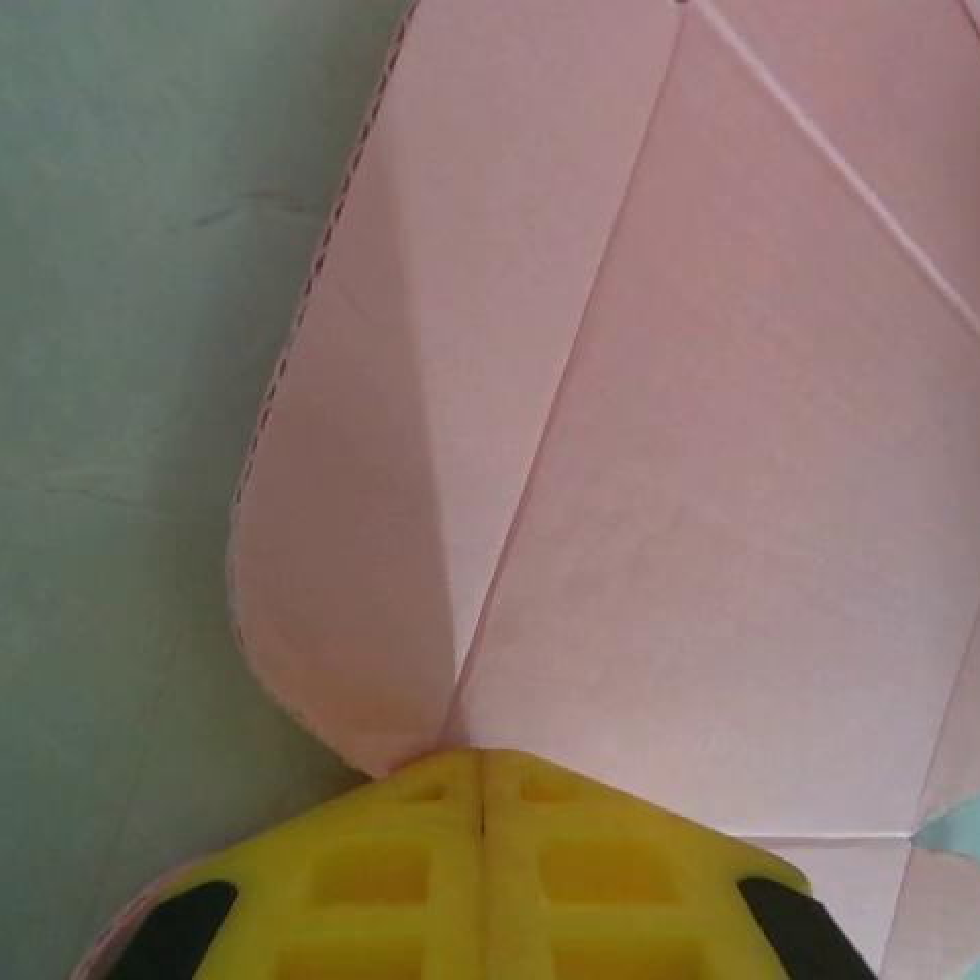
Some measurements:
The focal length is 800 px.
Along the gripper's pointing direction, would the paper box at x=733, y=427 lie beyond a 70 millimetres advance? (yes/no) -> No
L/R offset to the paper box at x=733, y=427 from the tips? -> 3.7 centimetres right
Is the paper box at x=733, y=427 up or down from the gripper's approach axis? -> Up
